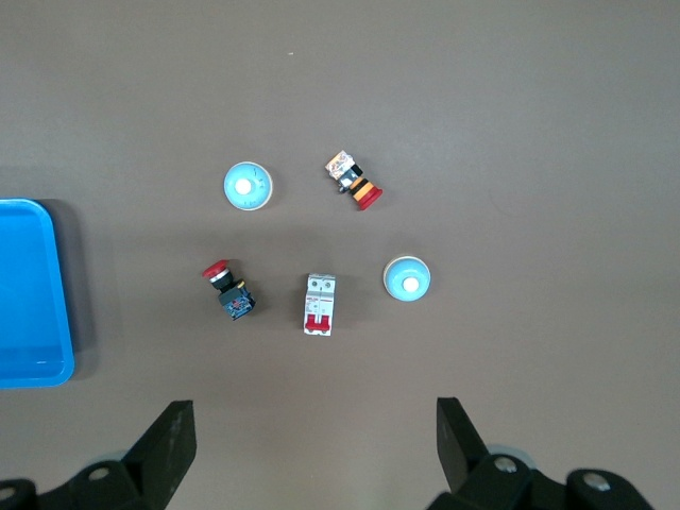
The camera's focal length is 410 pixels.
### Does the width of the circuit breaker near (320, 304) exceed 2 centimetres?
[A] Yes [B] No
A

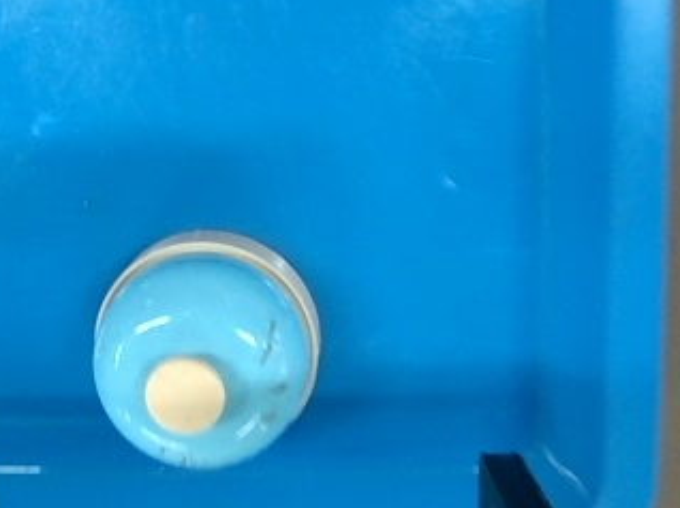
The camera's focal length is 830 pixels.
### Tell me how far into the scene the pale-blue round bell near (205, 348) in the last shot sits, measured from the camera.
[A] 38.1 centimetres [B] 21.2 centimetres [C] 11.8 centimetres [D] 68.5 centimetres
B

